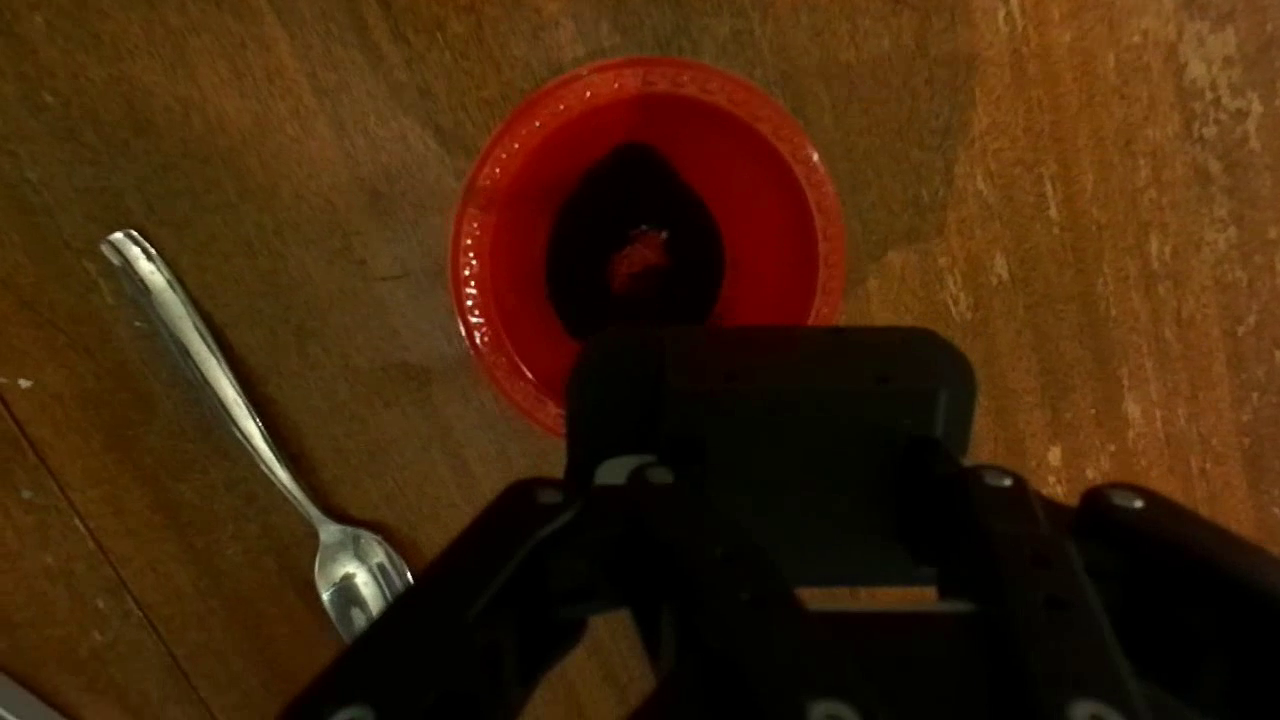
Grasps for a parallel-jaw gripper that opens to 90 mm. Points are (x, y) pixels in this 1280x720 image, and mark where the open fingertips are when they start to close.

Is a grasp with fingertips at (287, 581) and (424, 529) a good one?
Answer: Yes

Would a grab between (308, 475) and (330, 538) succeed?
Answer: No

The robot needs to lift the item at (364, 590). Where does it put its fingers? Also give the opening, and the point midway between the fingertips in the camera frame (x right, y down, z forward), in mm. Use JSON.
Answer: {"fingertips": [[254, 483], [319, 451]], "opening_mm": 30, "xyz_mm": [-153, 45, 313]}

